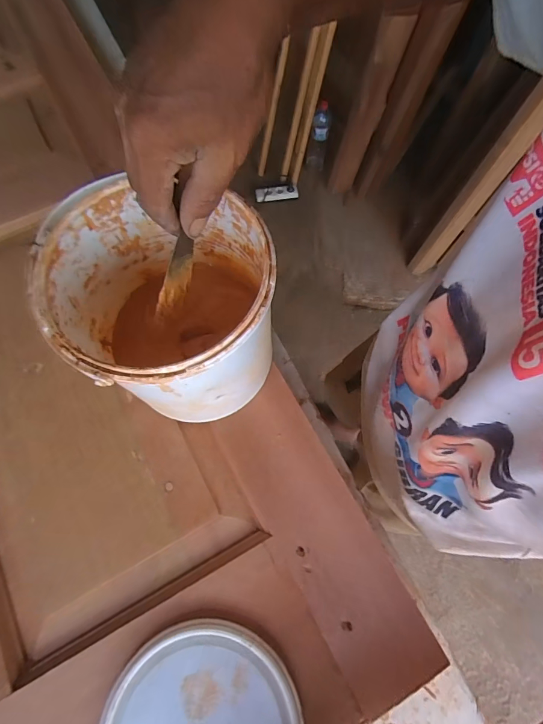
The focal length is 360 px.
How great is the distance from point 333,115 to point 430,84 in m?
0.404

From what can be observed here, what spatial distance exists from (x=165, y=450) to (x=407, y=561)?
1.102m

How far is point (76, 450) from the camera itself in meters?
0.411

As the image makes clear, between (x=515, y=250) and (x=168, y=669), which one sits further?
(x=168, y=669)

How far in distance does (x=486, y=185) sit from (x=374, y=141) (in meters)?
0.578

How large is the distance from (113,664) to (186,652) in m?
0.077

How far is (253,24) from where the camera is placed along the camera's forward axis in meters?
0.183

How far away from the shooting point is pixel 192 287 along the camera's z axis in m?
0.416

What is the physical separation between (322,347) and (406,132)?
3.112 ft

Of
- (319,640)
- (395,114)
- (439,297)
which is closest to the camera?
(439,297)

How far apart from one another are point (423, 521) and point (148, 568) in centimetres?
34.6

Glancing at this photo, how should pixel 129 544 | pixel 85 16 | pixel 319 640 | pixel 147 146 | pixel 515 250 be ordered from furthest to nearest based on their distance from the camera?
pixel 85 16, pixel 129 544, pixel 319 640, pixel 515 250, pixel 147 146

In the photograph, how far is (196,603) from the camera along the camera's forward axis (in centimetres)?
35.7

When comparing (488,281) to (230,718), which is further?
(230,718)

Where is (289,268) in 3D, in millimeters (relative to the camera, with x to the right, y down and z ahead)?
(73, -387, 1486)

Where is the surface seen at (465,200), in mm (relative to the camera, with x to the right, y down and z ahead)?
(633, -525, 1171)

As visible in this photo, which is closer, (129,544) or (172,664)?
(172,664)

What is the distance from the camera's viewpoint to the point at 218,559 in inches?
14.78

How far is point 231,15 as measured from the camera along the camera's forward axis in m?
0.181

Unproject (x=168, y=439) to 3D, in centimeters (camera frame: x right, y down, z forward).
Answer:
(-12.0, 9.0, 41.8)

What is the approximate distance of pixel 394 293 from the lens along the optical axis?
1474 millimetres

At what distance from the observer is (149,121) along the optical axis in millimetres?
190

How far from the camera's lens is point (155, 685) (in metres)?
0.326
